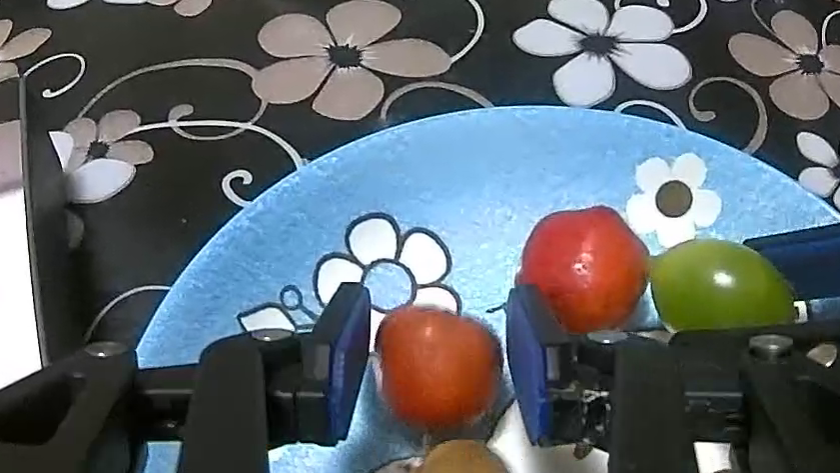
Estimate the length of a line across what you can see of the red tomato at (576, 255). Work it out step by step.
Real span ≈ 3.2 cm
Edges: (541, 220), (632, 311)
Span in the image = √((632 − 541)² + (311 − 220)²) = 129 px
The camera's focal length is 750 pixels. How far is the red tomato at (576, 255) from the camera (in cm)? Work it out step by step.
Depth = focal length × real span ÷ span in the image = 750 × 3.2 ÷ 129 = 18.6 cm
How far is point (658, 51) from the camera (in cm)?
29.7
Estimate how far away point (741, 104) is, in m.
0.277
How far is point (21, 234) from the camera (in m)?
0.210
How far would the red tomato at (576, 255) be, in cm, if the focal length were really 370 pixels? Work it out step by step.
Depth = focal length × real span ÷ span in the image = 370 × 3.2 ÷ 129 = 9.2 cm
